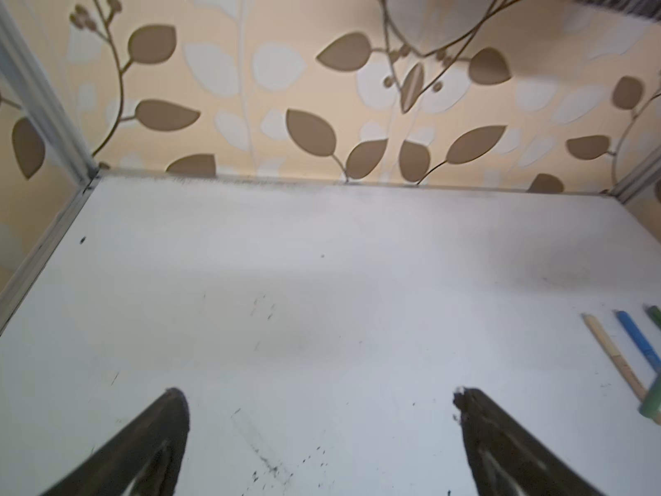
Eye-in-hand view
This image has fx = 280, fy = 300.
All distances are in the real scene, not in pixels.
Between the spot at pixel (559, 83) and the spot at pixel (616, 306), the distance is 36.9 cm.
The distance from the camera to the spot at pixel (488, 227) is 54.6 cm.
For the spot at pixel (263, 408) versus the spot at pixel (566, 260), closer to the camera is the spot at pixel (263, 408).
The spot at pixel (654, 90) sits 51.8 cm from the camera.
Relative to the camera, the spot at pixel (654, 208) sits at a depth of 64.4 cm.
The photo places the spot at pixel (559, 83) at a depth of 49.4 cm.
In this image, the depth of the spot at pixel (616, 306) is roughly 46.4 cm.
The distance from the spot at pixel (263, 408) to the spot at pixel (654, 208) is 91.5 cm.
